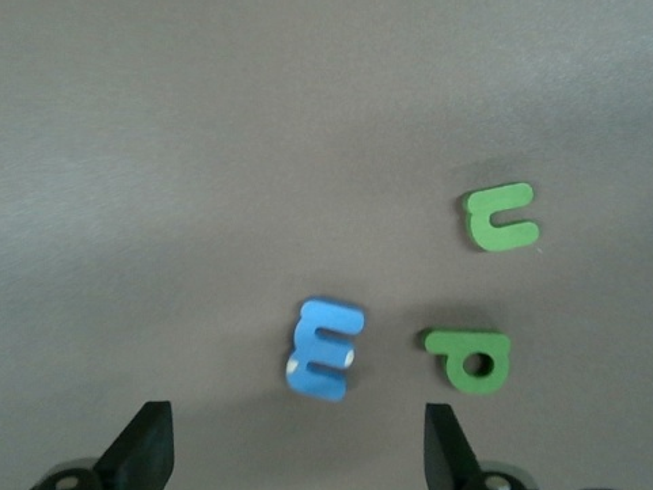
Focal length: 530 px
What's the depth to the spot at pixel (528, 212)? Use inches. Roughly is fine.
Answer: 8
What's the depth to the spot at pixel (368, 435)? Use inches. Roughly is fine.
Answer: 8
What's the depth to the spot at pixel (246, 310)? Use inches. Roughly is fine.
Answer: 8
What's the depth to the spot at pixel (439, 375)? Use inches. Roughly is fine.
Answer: 8
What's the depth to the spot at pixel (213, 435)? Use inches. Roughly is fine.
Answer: 8
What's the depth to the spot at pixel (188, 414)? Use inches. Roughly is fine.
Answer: 8
